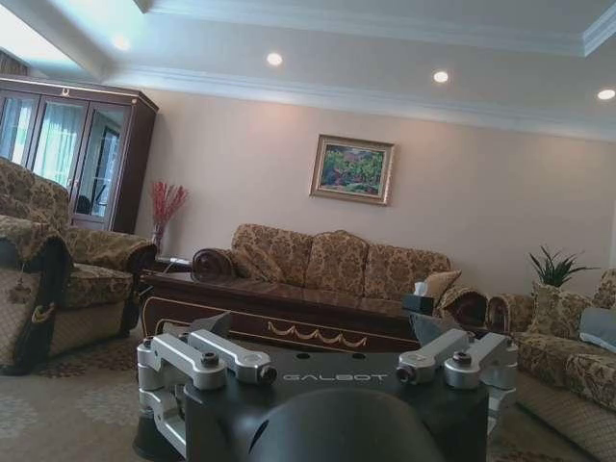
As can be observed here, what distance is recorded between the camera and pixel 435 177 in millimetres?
3821

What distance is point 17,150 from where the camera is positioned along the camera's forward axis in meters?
3.75

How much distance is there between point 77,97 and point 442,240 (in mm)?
3895

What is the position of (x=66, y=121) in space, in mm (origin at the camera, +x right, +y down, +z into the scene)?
(-2374, -1125, 3750)

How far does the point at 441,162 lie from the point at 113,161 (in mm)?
3297

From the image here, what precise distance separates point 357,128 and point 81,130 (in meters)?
2.77

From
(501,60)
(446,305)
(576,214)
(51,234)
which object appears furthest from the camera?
(576,214)

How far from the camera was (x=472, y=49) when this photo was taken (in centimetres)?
296.8

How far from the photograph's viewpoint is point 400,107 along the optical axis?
3915mm

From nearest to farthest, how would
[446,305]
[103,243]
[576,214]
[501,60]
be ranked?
[103,243]
[446,305]
[501,60]
[576,214]

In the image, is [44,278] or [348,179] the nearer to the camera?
[44,278]

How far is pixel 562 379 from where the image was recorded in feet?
5.91

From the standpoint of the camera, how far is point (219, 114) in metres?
4.05

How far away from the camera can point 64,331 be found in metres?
1.87

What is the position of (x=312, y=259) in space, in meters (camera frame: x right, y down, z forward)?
(0.083, 0.241, 3.544)

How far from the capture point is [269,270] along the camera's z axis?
307.4cm

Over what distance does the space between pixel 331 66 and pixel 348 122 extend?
59.8 centimetres

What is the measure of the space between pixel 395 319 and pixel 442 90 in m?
2.86

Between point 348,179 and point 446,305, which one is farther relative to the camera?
point 348,179

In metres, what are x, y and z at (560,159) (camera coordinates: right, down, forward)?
(2.587, -0.749, 3.754)

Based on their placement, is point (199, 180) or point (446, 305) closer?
point (446, 305)

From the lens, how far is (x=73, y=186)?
3.60 meters

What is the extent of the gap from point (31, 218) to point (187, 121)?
2241 mm
